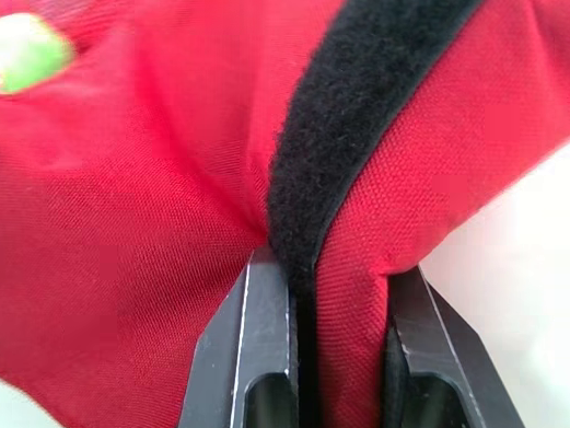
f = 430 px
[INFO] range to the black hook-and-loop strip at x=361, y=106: 63 millimetres
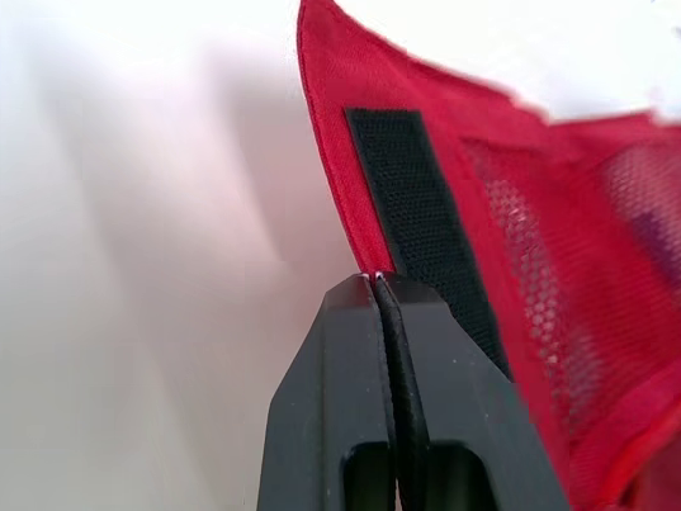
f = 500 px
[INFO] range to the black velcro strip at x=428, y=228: 116 millimetres
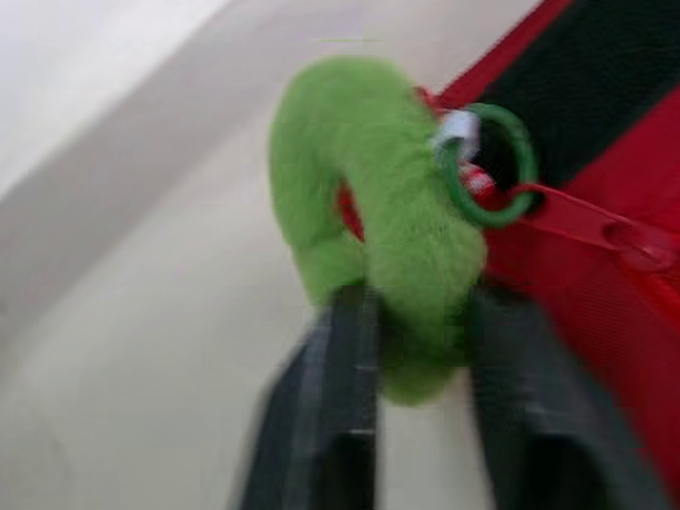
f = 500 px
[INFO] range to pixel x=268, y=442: 64 millimetres
